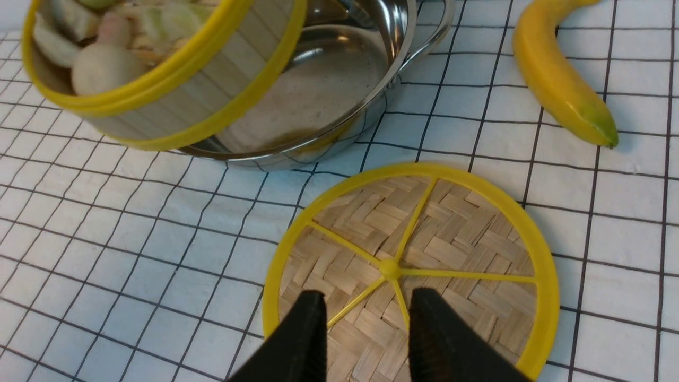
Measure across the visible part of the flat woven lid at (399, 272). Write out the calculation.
Physical span ≈ 21.9 cm
Edge pixels: (268, 272), (556, 272)
Apparent span = 556 - 268 = 288 px
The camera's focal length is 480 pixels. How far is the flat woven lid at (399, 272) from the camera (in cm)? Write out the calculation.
Depth = focal length · physical span / apparent span = 480 · 21.9 / 288 = 36.5 cm
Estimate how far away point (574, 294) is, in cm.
33.7
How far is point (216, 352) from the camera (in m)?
0.395
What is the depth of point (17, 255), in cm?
51.6
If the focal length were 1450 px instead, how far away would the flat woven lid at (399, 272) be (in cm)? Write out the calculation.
Depth = focal length · physical span / apparent span = 1450 · 21.9 / 288 = 110.3 cm
